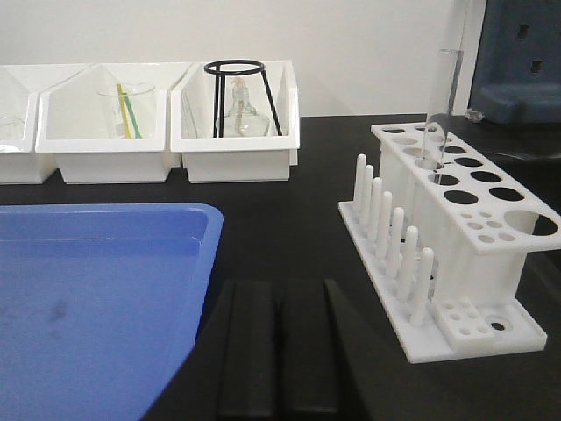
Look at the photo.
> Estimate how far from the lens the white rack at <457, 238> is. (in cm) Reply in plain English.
29.3 cm or so.
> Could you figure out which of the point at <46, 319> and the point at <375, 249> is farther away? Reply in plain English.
I'd go with the point at <375, 249>.
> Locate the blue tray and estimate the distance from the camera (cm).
<96, 298>, 36.4 cm
